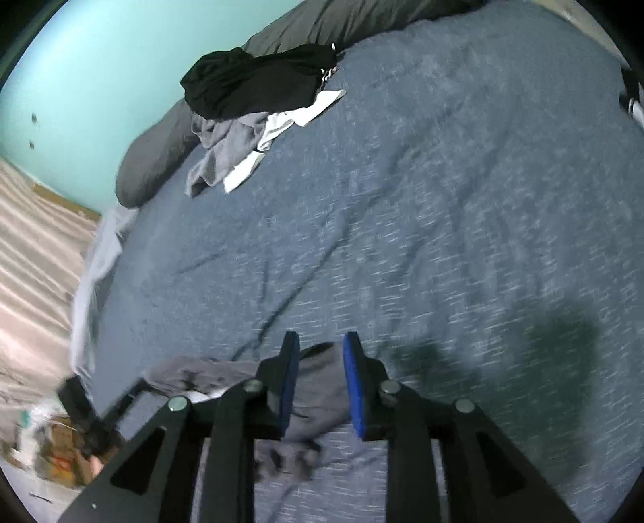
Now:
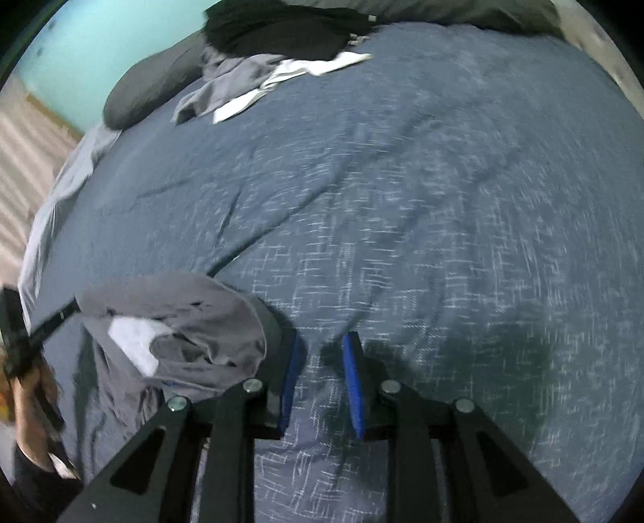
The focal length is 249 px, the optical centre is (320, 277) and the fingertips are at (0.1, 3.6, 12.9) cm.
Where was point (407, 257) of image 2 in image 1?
[413, 288]
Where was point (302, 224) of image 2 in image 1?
[325, 279]
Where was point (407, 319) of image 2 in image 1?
[421, 339]
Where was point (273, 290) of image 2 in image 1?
[314, 338]
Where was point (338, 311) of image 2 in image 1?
[367, 345]
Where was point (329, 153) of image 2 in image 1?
[333, 209]
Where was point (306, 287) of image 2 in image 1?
[339, 331]
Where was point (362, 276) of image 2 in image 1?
[381, 312]
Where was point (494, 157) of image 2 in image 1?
[473, 168]
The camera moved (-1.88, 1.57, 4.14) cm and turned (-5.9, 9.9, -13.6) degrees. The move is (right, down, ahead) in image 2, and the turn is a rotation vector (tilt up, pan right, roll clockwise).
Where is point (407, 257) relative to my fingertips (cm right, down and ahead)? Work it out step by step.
In image 1: (413, 288)
Lens distortion: small
Corrected for the turn = (413, 288) rotated by (5.9, -9.9, 13.6) degrees = (365, 278)
Parallax in x = 365 - 407 = -42 px
Pixels from centre = 365 - 320 = 45 px
Depth = (focal length · move right - pixels from centre · move ahead) / parallax = (249 · (-1.88) - 45 · 4.14) / (-42) = (-468.12 - 186.3) / (-42) = -654.42 / (-42) = 15.6 cm
Right of the camera ≈ 5.7 cm
Down from the camera ≈ -1.3 cm
From the fingertips = (right, down, depth) - fingertips = (5.7, -1.3, 15.6) - (0.1, 3.6, 12.9) = (5.6, -4.9, 2.7) cm
Is that point where the fingertips would close? no
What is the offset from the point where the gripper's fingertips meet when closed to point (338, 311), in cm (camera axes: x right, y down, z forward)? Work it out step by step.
In image 1: (367, 345)
Lens distortion: small
Corrected for the turn = (367, 345) rotated by (5.9, -9.9, 13.6) degrees = (310, 321)
Parallax in x = 310 - 338 = -28 px
Pixels from centre = 310 - 320 = -10 px
Depth = (focal length · move right - pixels from centre · move ahead) / parallax = (249 · (-1.88) - (-10) · 4.14) / (-28) = (-468.12 - (-41.4)) / (-28) = -426.72 / (-28) = 15.2 cm
Right of the camera = (x - centre x) · depth / focal length = (338 - 320) · 15.2 / 249 = 1.1 cm
Down from the camera = (y - centre y) · depth / focal length = (311 - 277) · 15.2 / 249 = 2.1 cm
From the fingertips = (right, down, depth) - fingertips = (1.1, 2.1, 15.2) - (0.1, 3.6, 12.9) = (1.0, -1.5, 2.3) cm
Is that point where the fingertips would close? no
